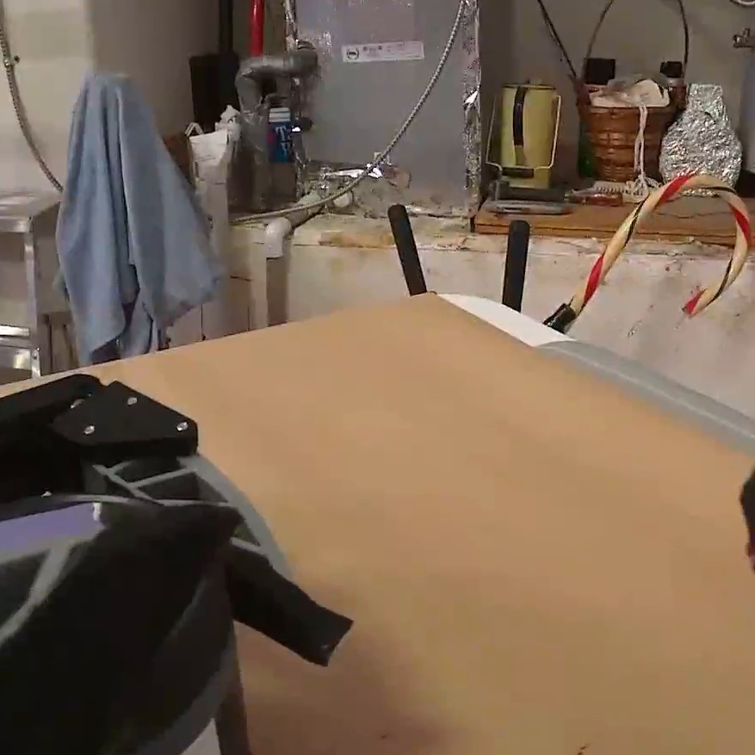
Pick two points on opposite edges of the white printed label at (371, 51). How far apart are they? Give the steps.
True size ≈ 15.4 cm
Opposite edges: (341, 53), (424, 50)
Size in pixels = √((424 − 341)² + (53 − 50)²) = 83 px
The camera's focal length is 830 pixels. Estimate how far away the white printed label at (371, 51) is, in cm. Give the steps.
Distance = focal length × true size / size in pixels = 830 × 15.4 / 83 = 154.0 cm
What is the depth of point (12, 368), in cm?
135.4
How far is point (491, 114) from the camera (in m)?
1.587
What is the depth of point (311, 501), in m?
0.321
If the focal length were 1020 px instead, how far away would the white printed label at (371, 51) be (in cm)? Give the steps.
Distance = focal length × true size / size in pixels = 1020 × 15.4 / 83 = 189.3 cm
